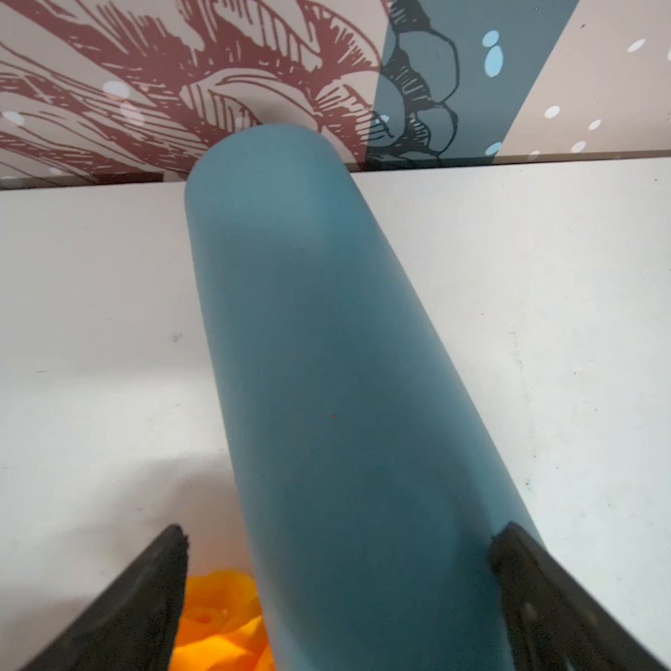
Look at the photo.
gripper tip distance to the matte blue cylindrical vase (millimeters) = 15
